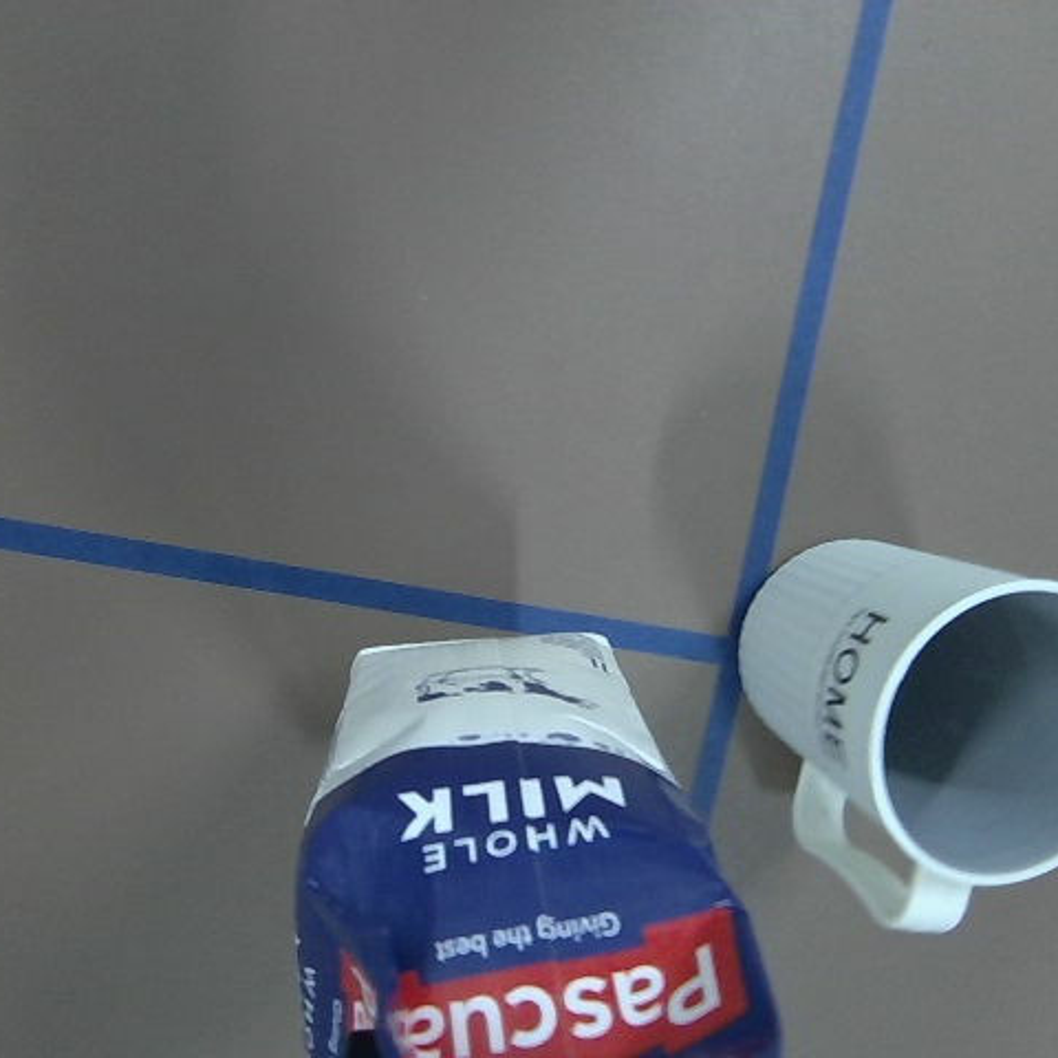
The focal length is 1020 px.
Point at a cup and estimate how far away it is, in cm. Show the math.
Pixel: (984, 759)
Edge pixels: (902, 547), (1017, 881)
Size in pixels = sqrt((1017 - 902)^2 + (881 - 547)^2) = 353 px
Actual size: about 9.6 cm
Depth = focal length * actual size / size in pixels = 1020 * 9.6 / 353 = 27.7 cm
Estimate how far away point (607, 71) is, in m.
0.316
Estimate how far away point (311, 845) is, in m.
0.165
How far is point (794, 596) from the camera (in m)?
0.321
